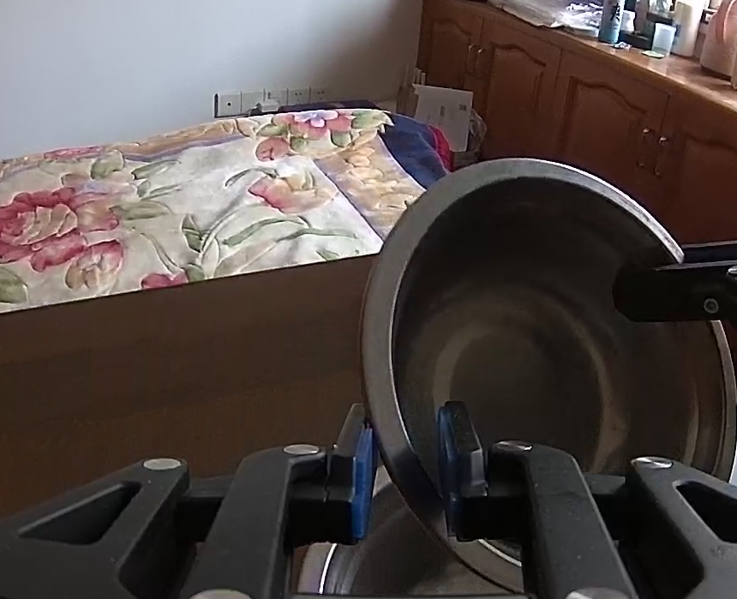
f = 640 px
large steel bowl position in the image:
(544, 327)
depth at point (188, 307) (centimetres):
44
distance camera to point (641, 31) (centimetres):
157
the floral cover seen at (82, 218) distance from lens (centimetres):
104
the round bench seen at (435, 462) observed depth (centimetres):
No round bench visible
